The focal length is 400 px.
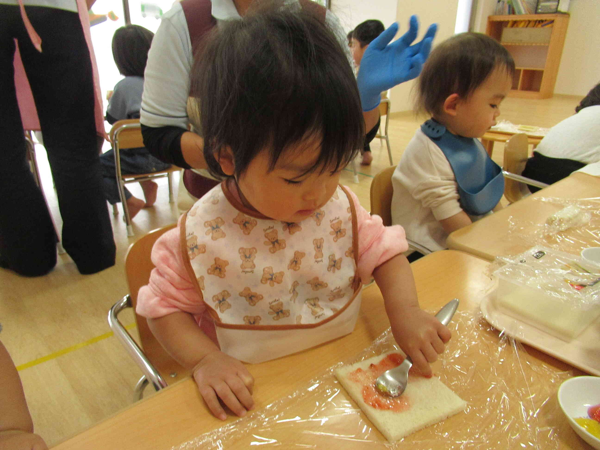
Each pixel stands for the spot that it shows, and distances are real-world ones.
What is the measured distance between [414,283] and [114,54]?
2497mm

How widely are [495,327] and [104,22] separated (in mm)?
5022

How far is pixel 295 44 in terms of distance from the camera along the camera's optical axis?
512mm

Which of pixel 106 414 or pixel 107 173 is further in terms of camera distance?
pixel 107 173

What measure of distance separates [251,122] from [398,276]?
364 millimetres

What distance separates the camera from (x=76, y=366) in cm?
143

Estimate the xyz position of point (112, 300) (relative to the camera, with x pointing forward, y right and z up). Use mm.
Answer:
(1780, -836, -337)

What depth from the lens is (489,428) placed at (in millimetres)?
464

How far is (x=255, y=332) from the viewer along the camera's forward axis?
25.3 inches

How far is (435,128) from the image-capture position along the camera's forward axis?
123 centimetres

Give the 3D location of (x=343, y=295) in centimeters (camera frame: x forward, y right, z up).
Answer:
(72, 8, -13)

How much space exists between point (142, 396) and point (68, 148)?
1.16m

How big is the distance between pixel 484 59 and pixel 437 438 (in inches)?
41.0

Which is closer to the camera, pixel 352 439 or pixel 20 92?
pixel 352 439

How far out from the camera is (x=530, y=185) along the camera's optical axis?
170 cm

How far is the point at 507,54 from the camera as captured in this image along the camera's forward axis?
116 centimetres

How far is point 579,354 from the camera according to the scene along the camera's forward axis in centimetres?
56

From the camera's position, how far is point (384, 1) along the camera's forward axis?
17.5 feet

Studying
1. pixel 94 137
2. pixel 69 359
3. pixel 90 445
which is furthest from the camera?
pixel 94 137

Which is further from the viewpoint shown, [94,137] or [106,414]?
[94,137]

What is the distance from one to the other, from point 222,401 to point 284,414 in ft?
0.27

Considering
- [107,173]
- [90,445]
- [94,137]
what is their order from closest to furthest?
[90,445] < [94,137] < [107,173]

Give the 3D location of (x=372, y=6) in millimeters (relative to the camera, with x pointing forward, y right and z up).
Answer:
(5473, 996, 2993)
